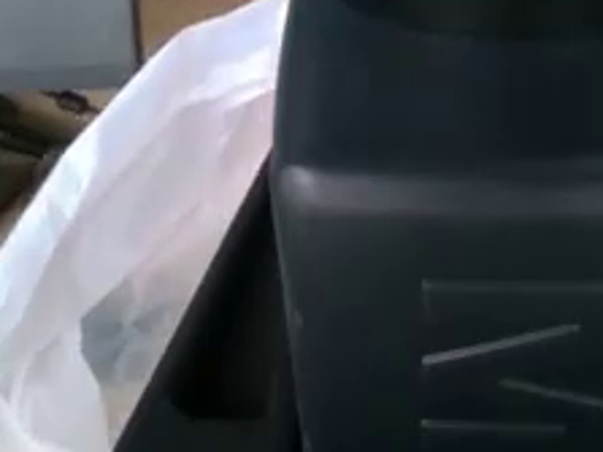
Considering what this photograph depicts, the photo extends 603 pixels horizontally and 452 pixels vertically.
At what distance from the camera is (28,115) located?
0.799 meters

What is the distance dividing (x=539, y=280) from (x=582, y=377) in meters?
0.010

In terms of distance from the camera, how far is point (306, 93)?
0.204 feet

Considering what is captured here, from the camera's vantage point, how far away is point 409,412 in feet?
0.221

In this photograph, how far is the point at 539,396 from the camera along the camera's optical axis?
0.065 m

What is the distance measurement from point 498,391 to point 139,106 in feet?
0.880

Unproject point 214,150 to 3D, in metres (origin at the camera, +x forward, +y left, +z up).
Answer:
(0.350, 0.032, 0.030)

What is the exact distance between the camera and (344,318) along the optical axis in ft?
0.205

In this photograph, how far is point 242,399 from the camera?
3.35 inches

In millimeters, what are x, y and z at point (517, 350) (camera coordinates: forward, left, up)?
(62, -16, -9)

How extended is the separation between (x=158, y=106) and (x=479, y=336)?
10.78 inches

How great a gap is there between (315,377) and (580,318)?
0.020 m

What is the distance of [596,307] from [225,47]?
0.924 feet

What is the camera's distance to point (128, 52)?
591 millimetres

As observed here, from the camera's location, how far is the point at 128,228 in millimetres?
331

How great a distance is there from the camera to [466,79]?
6.1 centimetres

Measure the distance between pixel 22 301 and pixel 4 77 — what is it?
36.0 cm

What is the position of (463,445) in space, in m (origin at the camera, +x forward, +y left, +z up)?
(0.069, -0.013, -0.017)
